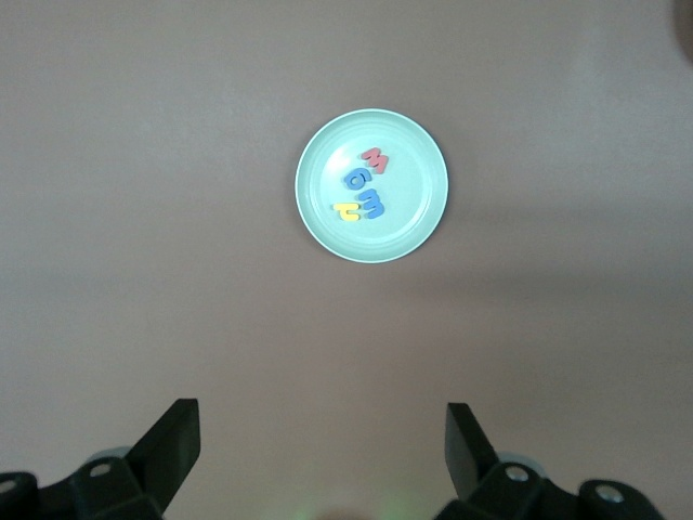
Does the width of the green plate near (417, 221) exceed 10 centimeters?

yep

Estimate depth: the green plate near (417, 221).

570 millimeters

